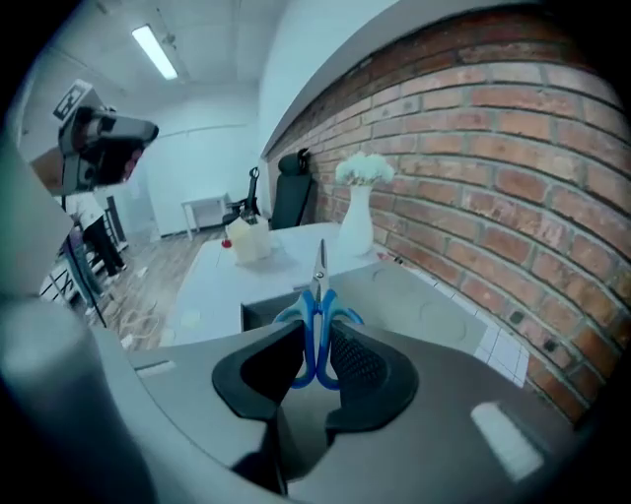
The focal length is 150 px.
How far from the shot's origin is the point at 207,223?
107.08 inches

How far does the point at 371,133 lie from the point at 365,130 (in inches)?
1.40

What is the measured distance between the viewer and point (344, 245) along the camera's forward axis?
44.3 centimetres

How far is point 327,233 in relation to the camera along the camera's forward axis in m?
0.603

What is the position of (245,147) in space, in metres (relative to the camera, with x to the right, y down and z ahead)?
(-1.444, -2.062, 2.490)

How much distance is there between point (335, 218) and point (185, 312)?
697 millimetres

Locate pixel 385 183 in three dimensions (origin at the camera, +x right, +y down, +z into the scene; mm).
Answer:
(220, -207, 423)

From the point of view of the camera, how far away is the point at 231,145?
2362 mm

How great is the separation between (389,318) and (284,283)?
22.7 centimetres

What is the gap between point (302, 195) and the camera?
2.746 ft

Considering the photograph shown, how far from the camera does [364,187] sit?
351 mm

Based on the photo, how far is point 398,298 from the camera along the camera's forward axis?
21.7cm

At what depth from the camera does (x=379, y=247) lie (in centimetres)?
49.6

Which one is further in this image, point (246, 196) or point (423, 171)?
point (246, 196)

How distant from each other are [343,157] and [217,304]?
2.262 ft

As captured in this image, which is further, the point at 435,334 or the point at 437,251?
the point at 437,251

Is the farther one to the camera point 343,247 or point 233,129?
point 233,129
